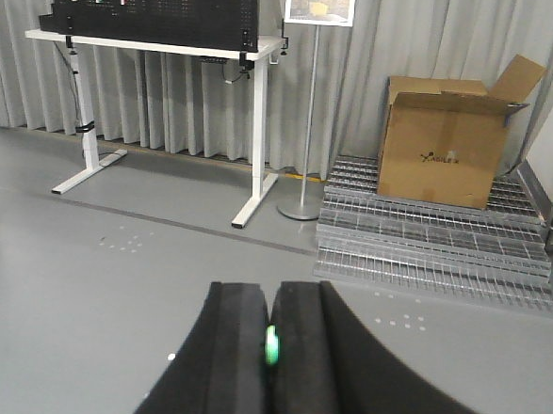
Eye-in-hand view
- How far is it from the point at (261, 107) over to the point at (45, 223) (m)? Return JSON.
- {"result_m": 1.19}
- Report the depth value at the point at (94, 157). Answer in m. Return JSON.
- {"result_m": 2.76}
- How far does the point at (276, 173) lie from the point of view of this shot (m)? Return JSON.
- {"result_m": 2.86}
